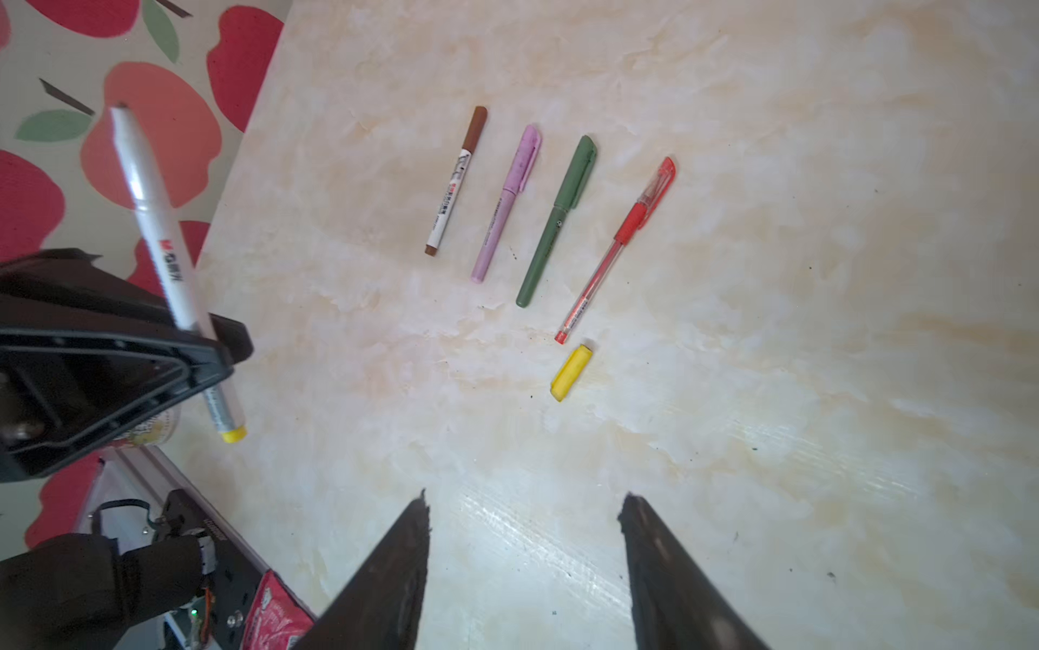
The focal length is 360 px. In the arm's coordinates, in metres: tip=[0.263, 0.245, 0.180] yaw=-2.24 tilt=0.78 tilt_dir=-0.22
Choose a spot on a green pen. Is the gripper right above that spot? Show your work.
Green pen: at (582, 163)
Where the gripper would land: (620, 441)
Error right in the image ~ -0.016 m
Error up in the image ~ 0.199 m
Image right, in the arm's axes = (cos(yaw), sin(yaw)) = (cos(-2.24), sin(-2.24)) = (-0.620, -0.784)
Image up, in the arm's axes = (-sin(yaw), cos(yaw)) = (0.784, -0.620)
Move = error right * image right + error up * image up = -0.016 * (-0.620, -0.784) + 0.199 * (0.784, -0.620) = (0.166, -0.111) m
Goal = tip + move = (0.263, 0.245) + (0.166, -0.111) = (0.429, 0.134) m
Length of the move = sqrt(0.166**2 + (-0.111)**2) = 0.200 m
Lined up (within 0.02 m)? 0.200 >= 0.02, so no
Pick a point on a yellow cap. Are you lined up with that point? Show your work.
Yellow cap: at (579, 359)
Where the gripper would land: (620, 441)
Error right in the image ~ -0.024 m
Error up in the image ~ 0.053 m
Image right, in the arm's axes = (cos(yaw), sin(yaw)) = (cos(-2.24), sin(-2.24)) = (-0.620, -0.784)
Image up, in the arm's axes = (-sin(yaw), cos(yaw)) = (0.784, -0.620)
Move = error right * image right + error up * image up = -0.024 * (-0.620, -0.784) + 0.053 * (0.784, -0.620) = (0.056, -0.014) m
Goal = tip + move = (0.263, 0.245) + (0.056, -0.014) = (0.319, 0.231) m
Length of the move = sqrt(0.056**2 + (-0.014)**2) = 0.058 m
Lined up (within 0.02 m)? 0.058 >= 0.02, so no
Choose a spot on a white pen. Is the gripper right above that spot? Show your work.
White pen: at (160, 228)
Where the gripper would land: (620, 441)
Error right in the image ~ -0.122 m
Error up in the image ~ 0.082 m
Image right, in the arm's axes = (cos(yaw), sin(yaw)) = (cos(-2.24), sin(-2.24)) = (-0.620, -0.784)
Image up, in the arm's axes = (-sin(yaw), cos(yaw)) = (0.784, -0.620)
Move = error right * image right + error up * image up = -0.122 * (-0.620, -0.784) + 0.082 * (0.784, -0.620) = (0.140, 0.045) m
Goal = tip + move = (0.263, 0.245) + (0.140, 0.045) = (0.403, 0.290) m
Length of the move = sqrt(0.140**2 + 0.045**2) = 0.147 m
Lined up (within 0.02 m)? 0.147 >= 0.02, so no
